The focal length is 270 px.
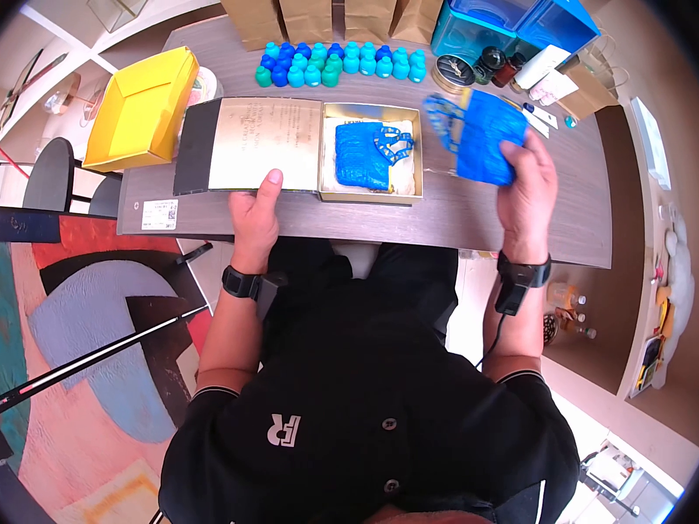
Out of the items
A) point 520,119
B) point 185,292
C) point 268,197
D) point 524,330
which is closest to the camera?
point 520,119

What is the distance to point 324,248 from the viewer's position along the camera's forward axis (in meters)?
0.599

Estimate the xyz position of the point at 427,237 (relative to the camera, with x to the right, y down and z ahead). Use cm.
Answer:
(11.3, -3.6, 37.8)

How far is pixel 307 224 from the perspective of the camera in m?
0.371

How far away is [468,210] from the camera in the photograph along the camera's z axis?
0.378m

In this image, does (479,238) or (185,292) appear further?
(185,292)

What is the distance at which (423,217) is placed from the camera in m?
0.378

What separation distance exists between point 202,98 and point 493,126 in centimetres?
38.1

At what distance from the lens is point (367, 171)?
33.7 cm

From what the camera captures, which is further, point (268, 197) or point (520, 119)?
point (268, 197)

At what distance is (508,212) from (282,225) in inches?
11.43

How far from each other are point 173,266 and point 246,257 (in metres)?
0.790

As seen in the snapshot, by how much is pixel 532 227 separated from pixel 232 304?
1.236 feet

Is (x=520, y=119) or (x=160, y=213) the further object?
(x=160, y=213)

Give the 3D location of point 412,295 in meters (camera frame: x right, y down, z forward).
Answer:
(0.112, 0.058, 0.467)

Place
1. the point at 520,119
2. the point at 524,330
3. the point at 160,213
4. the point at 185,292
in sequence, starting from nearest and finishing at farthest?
the point at 520,119
the point at 524,330
the point at 160,213
the point at 185,292

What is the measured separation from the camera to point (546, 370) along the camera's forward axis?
0.641 meters

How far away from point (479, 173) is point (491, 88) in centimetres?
30.0

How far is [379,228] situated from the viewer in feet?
1.241

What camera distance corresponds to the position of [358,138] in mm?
335

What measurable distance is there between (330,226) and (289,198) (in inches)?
2.86

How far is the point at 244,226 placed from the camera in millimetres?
293

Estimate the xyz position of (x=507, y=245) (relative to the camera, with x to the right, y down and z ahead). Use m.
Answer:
(0.190, -0.022, 0.282)
